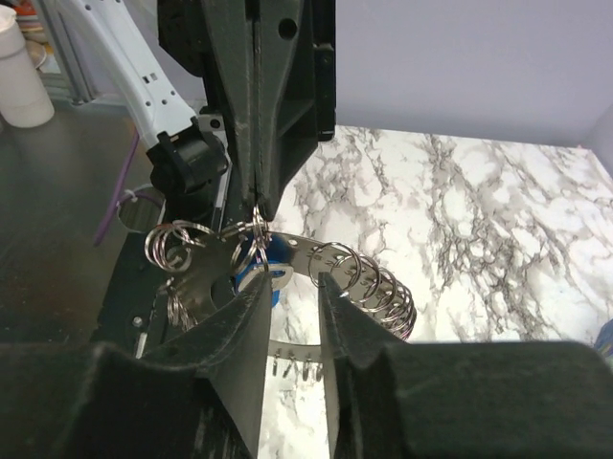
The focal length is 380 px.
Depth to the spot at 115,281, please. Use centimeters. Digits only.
48.1
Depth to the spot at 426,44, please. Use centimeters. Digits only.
65.9
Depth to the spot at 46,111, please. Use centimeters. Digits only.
64.6
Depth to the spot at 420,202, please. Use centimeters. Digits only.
63.8
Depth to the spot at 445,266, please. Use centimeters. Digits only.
55.9
